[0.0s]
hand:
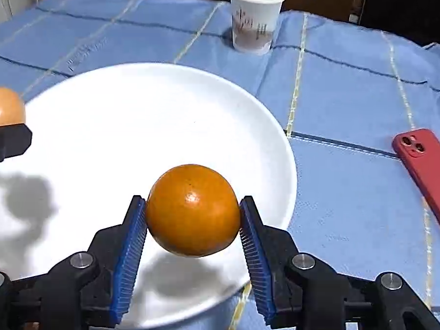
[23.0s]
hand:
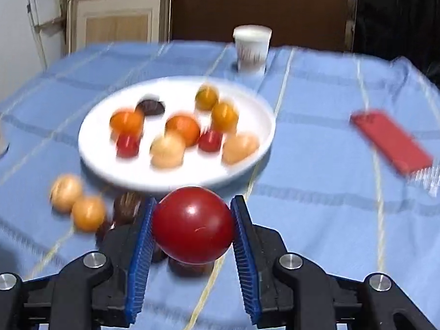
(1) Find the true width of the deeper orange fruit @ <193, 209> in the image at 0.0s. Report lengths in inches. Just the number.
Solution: 1.4
